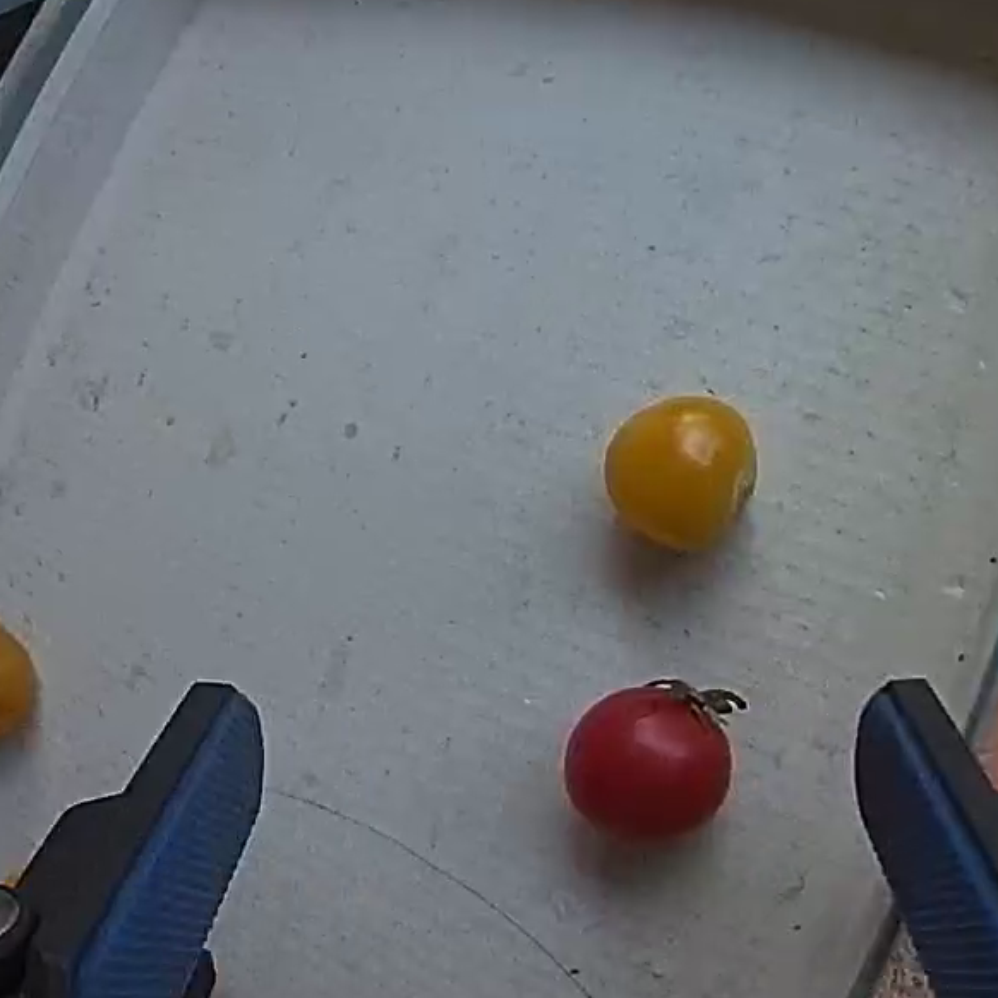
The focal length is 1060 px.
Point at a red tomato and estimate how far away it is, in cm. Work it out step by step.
Position in the image: (647, 758)
Edge pixels: (565, 743), (732, 777)
Size in pixels = sqrt((732 - 565)**2 + (777 - 743)**2) = 170 px
Real size ~ 2.3 cm
Depth = focal length * real size / size in pixels = 1060 * 2.3 / 170 = 14.3 cm
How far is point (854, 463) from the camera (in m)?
0.156
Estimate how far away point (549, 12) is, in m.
0.194
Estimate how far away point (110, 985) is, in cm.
6.9
